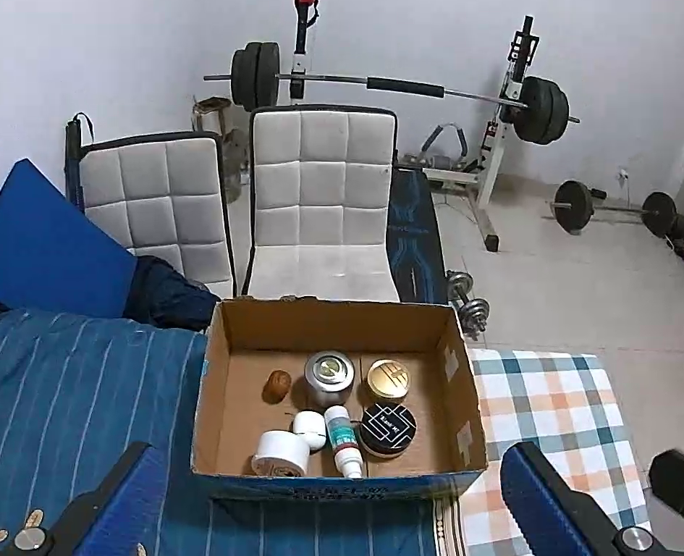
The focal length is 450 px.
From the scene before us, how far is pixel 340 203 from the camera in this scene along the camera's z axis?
1.214 metres

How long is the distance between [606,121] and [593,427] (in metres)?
2.110

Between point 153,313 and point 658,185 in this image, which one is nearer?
point 153,313

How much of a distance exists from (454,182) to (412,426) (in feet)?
6.020

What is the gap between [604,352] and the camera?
1.614 m

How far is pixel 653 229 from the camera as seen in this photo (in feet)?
7.557

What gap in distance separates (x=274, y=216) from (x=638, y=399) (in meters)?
1.518

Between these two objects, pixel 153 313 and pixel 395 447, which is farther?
pixel 153 313

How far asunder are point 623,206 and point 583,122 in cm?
66.0

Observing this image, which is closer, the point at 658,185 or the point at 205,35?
the point at 205,35

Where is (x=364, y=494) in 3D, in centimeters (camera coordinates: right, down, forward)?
(2.7, 24.2, 46.4)

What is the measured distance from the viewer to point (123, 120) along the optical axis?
117.6cm

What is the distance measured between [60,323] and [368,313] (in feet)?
1.618

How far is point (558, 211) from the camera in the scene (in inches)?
86.73

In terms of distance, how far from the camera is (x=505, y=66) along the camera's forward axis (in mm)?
1900

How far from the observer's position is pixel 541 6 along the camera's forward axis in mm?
1675

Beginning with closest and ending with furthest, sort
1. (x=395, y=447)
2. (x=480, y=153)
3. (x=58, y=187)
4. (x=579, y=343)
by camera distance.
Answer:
1. (x=395, y=447)
2. (x=58, y=187)
3. (x=579, y=343)
4. (x=480, y=153)

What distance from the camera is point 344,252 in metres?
1.274

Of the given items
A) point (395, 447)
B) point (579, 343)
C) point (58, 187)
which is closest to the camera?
point (395, 447)

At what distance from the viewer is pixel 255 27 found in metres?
1.770

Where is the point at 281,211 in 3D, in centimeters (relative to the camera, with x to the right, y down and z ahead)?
(-16.4, -18.3, 121.1)

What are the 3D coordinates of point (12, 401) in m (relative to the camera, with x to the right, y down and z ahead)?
(-0.479, 0.170, 0.507)

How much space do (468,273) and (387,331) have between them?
129.7cm
